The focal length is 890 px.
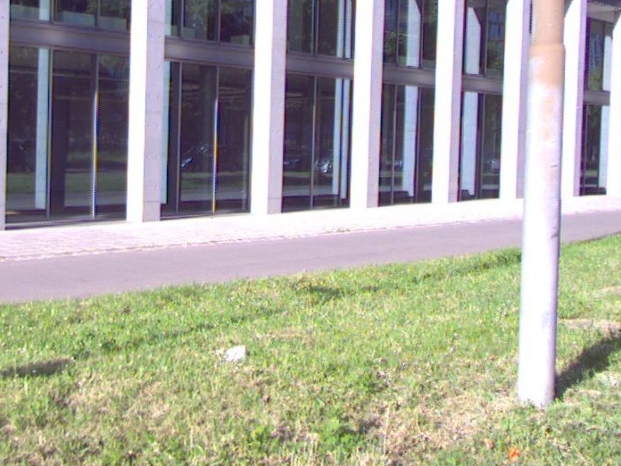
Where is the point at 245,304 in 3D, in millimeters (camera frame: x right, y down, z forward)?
(-679, 717, 9347)

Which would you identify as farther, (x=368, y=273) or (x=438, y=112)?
(x=438, y=112)

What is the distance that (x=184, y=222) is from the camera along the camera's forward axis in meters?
17.4

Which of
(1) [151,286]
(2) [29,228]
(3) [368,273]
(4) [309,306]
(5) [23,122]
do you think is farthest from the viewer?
(5) [23,122]

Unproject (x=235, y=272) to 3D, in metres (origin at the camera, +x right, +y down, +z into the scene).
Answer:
(-1.02, 0.51, 11.96)

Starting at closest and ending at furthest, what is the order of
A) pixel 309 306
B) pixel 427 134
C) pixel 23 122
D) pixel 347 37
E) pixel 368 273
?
1. pixel 309 306
2. pixel 368 273
3. pixel 23 122
4. pixel 347 37
5. pixel 427 134

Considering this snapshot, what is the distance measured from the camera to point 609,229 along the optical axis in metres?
19.7

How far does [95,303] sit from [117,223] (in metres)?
7.58

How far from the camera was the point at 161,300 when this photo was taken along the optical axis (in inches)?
379

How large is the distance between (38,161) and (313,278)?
37.4 feet

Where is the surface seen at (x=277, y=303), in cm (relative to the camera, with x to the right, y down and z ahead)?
(-37, 71, 947)

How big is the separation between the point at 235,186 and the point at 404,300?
22470mm

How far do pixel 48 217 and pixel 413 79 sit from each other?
1372 cm

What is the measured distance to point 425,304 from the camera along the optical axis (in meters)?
8.53

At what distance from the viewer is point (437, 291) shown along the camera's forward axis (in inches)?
381

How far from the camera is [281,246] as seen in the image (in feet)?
48.9

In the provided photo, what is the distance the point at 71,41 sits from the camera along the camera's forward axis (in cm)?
1823

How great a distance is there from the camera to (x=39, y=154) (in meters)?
20.3

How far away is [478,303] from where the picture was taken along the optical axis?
8.19 m

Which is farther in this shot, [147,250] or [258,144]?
[258,144]

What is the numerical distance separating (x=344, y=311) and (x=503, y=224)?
1245cm

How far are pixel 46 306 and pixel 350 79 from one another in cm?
2078
